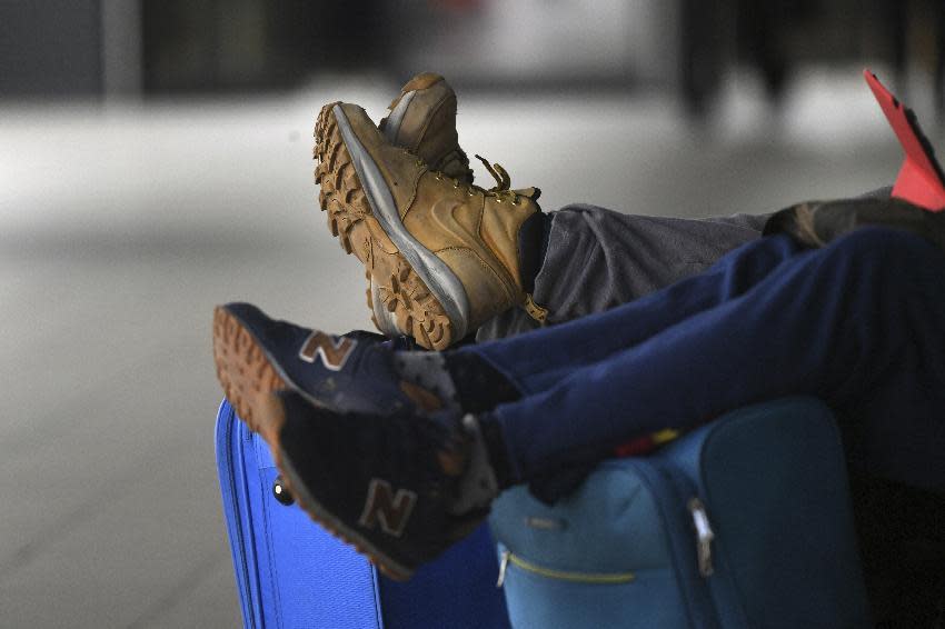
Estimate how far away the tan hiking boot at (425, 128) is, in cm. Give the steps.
Endpoints: (381, 119), (472, 180)
Real size ≈ 12.4 cm
Size in the image = sqrt((472 - 381)^2 + (180 - 119)^2) = 110 px
Focal length ≈ 7180 px
Distance = focal length * real size / size in the image = 7180 * 12.4 / 110 = 809.4 cm
